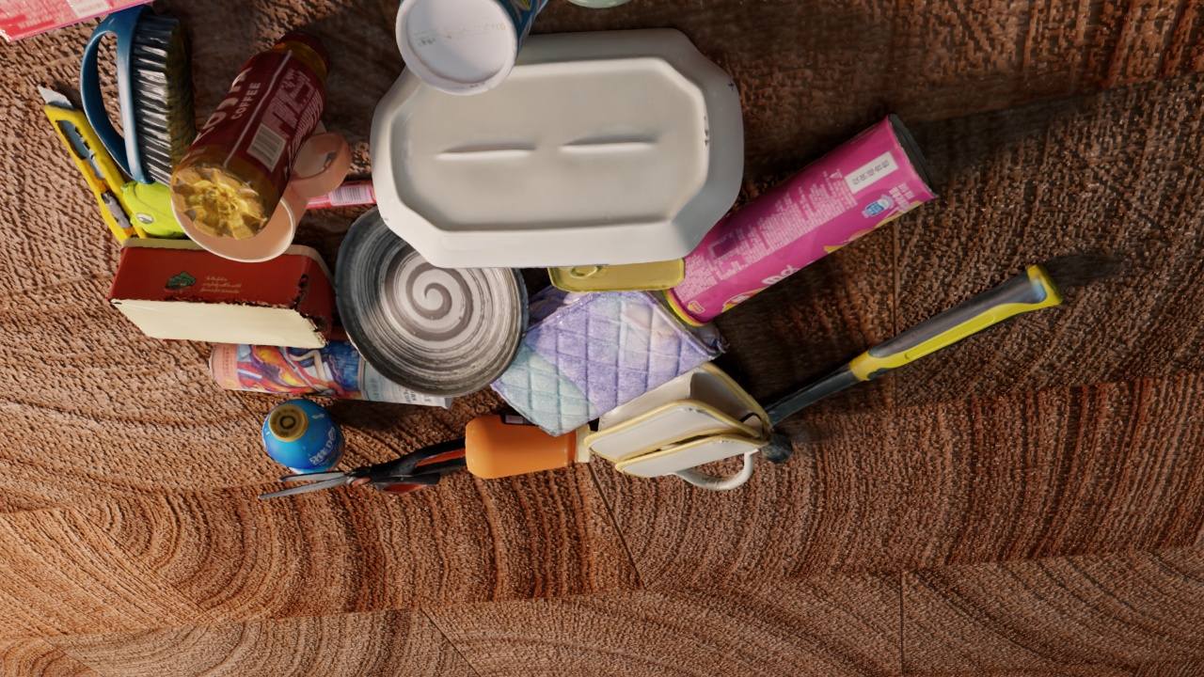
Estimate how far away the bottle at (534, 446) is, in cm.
90.0
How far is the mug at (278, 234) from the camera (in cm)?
62.8
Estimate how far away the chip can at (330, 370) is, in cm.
80.8
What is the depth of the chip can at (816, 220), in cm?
66.6
